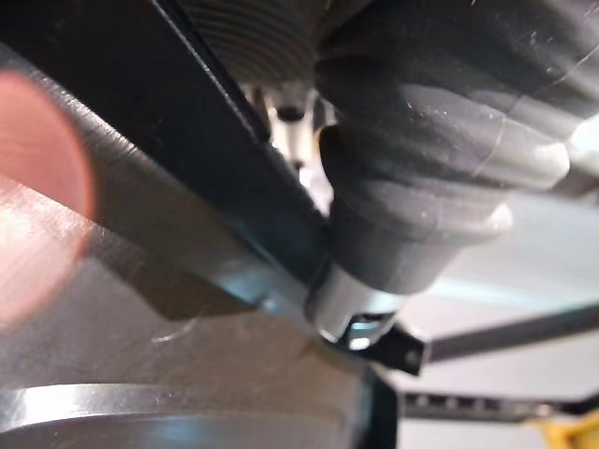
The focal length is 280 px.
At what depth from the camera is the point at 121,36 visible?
0.240 feet

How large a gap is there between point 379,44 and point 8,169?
10.1 cm

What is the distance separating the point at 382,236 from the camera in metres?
0.074

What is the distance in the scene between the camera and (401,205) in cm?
6.6

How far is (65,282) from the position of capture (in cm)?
13.1

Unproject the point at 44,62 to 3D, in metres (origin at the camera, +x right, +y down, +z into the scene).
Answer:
(-0.068, -0.044, 0.073)

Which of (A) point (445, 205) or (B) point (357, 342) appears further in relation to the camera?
(B) point (357, 342)

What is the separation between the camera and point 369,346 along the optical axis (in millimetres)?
119

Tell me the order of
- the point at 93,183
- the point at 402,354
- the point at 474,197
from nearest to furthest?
1. the point at 474,197
2. the point at 93,183
3. the point at 402,354

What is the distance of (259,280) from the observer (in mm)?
134

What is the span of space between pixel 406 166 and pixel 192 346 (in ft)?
0.375

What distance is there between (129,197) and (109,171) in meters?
0.013

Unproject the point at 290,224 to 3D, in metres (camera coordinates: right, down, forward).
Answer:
(-0.006, -0.003, 0.102)

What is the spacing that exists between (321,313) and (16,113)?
0.371 ft

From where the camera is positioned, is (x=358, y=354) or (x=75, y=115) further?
(x=358, y=354)

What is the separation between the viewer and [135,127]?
85mm

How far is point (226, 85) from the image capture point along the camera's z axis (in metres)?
0.083

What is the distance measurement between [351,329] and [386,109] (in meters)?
0.076

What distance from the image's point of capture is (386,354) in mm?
123

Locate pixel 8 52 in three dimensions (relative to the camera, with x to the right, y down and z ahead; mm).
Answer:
(-75, -45, 70)

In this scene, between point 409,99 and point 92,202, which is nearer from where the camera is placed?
point 409,99

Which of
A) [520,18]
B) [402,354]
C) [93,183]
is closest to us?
[520,18]

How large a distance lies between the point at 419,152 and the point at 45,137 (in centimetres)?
9.8
